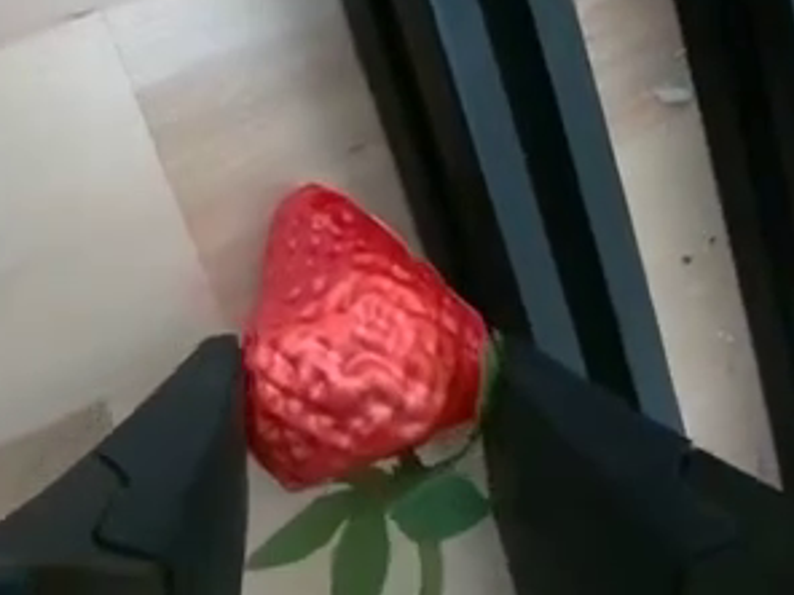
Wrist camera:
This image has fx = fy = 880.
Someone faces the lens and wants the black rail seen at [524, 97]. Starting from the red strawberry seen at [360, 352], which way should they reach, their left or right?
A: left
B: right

A

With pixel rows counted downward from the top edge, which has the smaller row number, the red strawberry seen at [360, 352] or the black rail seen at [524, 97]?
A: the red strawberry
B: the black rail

B

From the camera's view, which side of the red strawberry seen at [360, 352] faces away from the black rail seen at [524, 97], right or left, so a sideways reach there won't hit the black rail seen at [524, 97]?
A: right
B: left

B

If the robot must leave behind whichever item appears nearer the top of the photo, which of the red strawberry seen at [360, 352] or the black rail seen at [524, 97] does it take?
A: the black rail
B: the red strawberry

B

